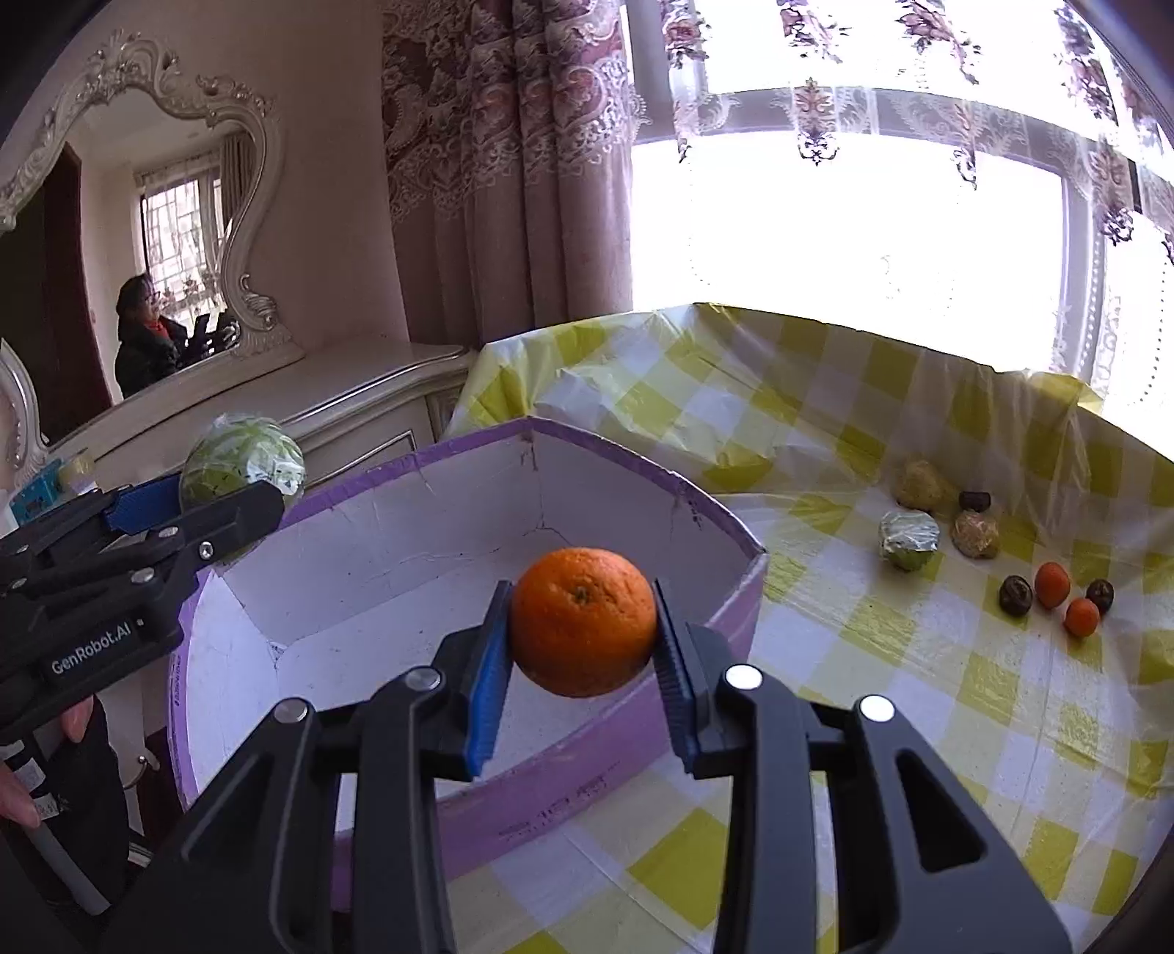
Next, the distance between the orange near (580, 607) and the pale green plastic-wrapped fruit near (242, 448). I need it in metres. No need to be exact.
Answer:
0.13 metres.
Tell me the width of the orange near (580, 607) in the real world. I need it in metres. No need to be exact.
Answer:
0.03 metres.
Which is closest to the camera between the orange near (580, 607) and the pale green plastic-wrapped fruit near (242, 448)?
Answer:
The orange.
